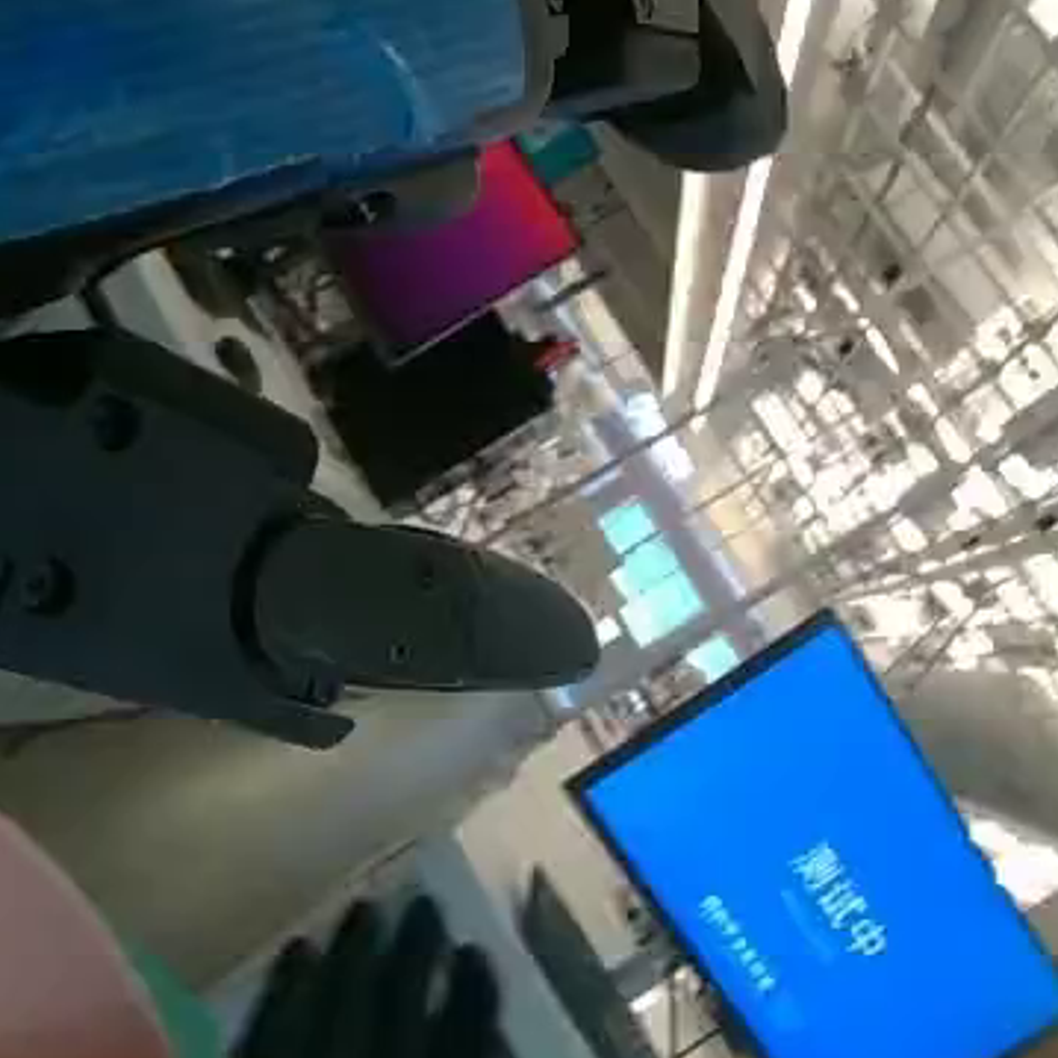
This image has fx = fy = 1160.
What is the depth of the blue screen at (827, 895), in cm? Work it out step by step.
Physical size: about 30.8 cm
Endpoints: (703, 978), (956, 810)
Apparent size = sqrt((956 - 703)^2 + (978 - 810)^2) = 304 px
Distance = focal length * physical size / apparent size = 1160 * 30.8 / 304 = 117.5 cm
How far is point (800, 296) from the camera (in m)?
5.97
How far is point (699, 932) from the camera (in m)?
1.14
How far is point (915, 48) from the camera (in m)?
4.24
